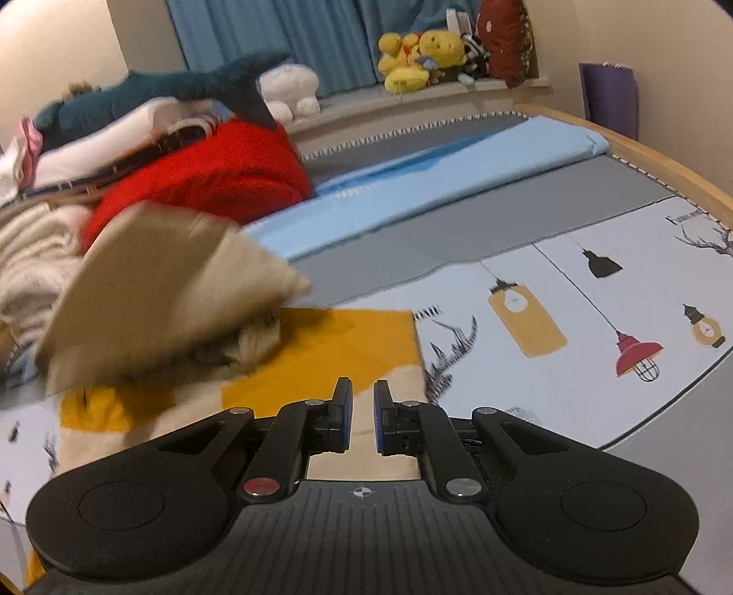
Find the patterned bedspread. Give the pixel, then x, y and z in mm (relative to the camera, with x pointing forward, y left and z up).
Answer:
(572, 284), at (404, -284, 30)

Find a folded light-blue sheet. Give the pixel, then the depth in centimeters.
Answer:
(435, 182), 69.4 centimeters

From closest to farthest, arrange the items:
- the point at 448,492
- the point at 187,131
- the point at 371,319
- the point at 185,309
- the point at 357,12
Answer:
the point at 448,492, the point at 185,309, the point at 371,319, the point at 187,131, the point at 357,12

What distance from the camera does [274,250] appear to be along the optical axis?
0.646 metres

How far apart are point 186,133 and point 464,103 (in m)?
0.951

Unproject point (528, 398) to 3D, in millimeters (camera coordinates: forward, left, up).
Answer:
(310, -167, -94)

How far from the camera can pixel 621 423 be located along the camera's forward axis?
25.1cm

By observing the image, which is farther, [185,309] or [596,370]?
[185,309]

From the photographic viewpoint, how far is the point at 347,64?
1468 mm

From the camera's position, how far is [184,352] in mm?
394

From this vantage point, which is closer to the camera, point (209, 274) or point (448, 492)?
point (448, 492)

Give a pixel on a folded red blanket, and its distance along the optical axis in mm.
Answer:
(206, 182), 614 mm

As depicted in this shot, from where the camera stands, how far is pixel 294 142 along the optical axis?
1.105 meters

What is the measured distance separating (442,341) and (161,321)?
0.333 meters

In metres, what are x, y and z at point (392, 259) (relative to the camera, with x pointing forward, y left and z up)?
(0.552, -0.047, 0.077)

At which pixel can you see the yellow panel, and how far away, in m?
[339, 347], 0.398 m

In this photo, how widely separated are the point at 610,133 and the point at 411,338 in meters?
0.872

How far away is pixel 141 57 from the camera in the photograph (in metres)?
0.868

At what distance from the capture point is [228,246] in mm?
349

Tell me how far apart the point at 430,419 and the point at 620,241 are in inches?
21.44

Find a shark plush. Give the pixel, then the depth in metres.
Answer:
(160, 92), 0.638 metres

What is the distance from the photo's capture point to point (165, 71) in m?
1.085
